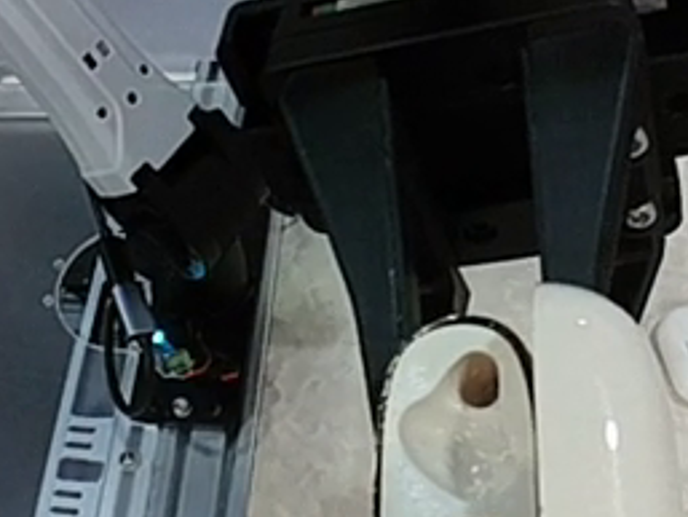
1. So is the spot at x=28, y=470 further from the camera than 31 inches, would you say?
nope
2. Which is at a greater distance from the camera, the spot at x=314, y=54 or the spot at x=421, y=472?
the spot at x=314, y=54
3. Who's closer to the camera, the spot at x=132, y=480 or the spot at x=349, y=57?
the spot at x=349, y=57
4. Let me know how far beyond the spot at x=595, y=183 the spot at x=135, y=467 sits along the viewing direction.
15.8 inches
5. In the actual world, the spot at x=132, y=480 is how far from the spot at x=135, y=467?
0.4 inches
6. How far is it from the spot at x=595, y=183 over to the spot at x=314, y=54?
2.3 inches
